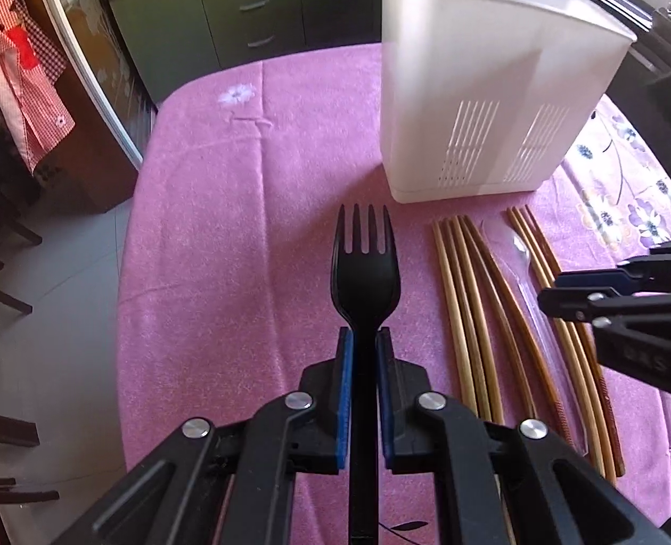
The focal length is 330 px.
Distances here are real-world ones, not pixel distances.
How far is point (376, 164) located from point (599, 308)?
195mm

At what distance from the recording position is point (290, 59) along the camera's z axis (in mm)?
334

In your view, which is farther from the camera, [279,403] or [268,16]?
[268,16]

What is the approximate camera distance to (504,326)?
18.7cm

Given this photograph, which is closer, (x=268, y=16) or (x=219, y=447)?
(x=219, y=447)

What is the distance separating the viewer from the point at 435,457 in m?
0.067

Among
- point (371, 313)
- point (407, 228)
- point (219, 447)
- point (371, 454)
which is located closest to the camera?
point (219, 447)

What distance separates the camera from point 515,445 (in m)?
0.063

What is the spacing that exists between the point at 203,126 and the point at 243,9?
1.426 meters

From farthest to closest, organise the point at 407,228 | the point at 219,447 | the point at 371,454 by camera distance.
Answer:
the point at 407,228, the point at 371,454, the point at 219,447

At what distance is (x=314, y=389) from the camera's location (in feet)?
0.296

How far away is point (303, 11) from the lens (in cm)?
127.6

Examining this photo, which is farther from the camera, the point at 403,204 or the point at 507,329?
the point at 403,204

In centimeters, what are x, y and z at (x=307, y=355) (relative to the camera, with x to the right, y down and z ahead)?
(-1.7, 5.0, 19.4)

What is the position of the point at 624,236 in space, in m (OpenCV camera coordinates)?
(0.258, -0.029, 0.207)

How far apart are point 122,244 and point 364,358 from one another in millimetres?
1338

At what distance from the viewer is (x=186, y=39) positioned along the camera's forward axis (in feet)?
3.793

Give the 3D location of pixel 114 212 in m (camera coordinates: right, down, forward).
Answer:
(-0.982, -0.249, 1.191)

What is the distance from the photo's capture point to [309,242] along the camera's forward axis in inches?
8.89

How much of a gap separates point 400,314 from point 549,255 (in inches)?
4.90

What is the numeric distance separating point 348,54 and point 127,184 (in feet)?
3.921

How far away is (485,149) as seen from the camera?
0.179m

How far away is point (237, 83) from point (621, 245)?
431 mm
